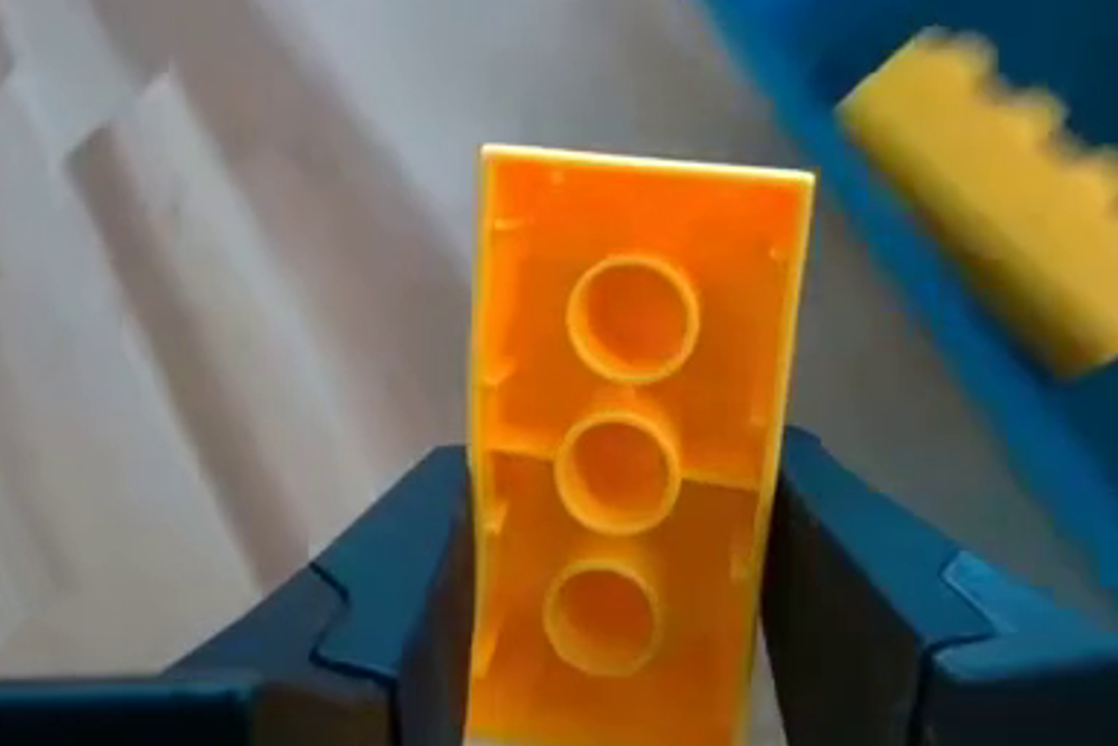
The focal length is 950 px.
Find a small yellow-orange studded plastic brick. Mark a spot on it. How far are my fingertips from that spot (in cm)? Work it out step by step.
Where the fingertips would meet: pixel (603, 483), depth ≈ 10.9 cm
Small yellow-orange studded plastic brick: pixel (641, 263), depth ≈ 8.4 cm
Ahead = object depth - fingertip depth = 8.4 - 10.9 = -2.5 cm
Right of the fingertips ≈ 0.1 cm
Down from the fingertips ≈ -2.4 cm
Distance = sqrt(ahead^2 + right^2 + down^2) = sqrt((-2.5)^2 + 0.1^2 + (-2.4)^2) = 3.5 cm
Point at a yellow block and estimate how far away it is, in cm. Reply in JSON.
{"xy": [1087, 263], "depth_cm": 15.7}
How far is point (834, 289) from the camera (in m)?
0.200
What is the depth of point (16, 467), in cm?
26.3
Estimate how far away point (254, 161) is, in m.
0.255
